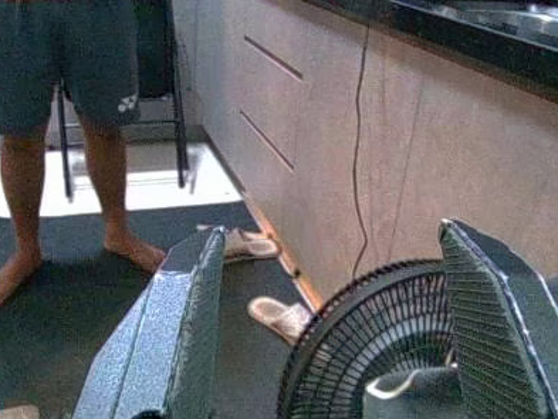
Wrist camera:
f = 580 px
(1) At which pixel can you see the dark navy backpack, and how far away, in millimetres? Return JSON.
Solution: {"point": null, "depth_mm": null}
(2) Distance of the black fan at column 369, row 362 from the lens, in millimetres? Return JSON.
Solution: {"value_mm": 645}
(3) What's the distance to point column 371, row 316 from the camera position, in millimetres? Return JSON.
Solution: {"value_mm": 637}
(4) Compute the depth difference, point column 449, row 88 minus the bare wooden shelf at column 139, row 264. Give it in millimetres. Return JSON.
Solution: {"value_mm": null}
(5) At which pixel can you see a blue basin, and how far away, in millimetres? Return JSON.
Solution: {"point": null, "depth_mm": null}
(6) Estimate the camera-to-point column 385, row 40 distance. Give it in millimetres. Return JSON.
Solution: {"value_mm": 1002}
